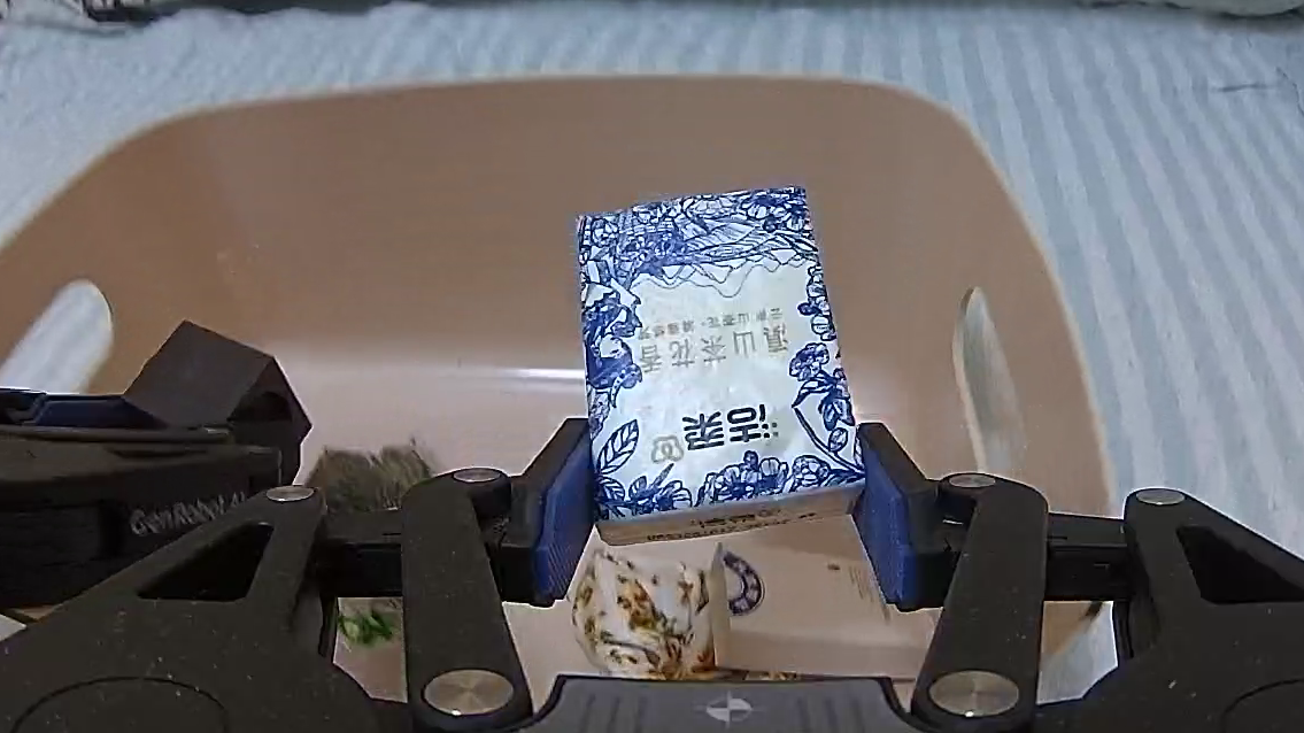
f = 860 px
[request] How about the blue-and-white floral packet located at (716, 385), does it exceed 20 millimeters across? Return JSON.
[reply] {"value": true}
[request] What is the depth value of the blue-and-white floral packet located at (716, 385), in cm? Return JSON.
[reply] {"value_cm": 13.4}
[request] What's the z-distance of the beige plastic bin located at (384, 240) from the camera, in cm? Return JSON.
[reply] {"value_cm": 29.4}
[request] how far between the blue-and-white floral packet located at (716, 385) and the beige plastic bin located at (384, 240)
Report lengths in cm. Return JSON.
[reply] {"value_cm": 20.3}
